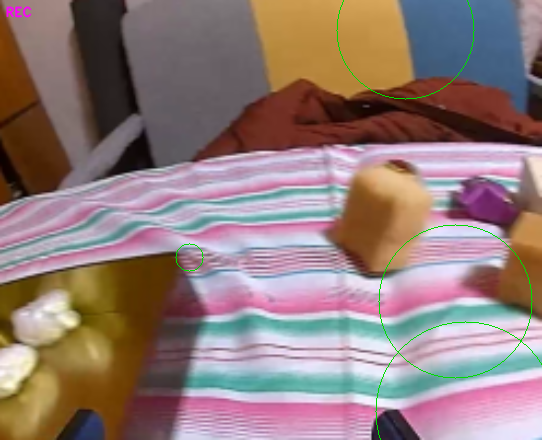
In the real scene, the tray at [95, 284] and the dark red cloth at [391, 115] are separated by 19.0in, point to point.
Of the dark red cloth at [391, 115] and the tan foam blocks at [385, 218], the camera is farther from the dark red cloth.
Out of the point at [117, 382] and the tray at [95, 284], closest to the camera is the point at [117, 382].
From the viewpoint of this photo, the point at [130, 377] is 8.8in away.
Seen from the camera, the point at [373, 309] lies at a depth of 9.3in.
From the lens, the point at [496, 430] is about 5.7in away.
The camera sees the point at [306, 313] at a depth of 9.4in.
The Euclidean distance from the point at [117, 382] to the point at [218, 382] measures 3.0in.
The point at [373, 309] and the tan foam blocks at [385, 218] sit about 2.4in from each other.
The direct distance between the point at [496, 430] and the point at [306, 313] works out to 5.5in.
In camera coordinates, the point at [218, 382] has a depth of 8.1in.
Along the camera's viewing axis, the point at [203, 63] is 36.4in out.
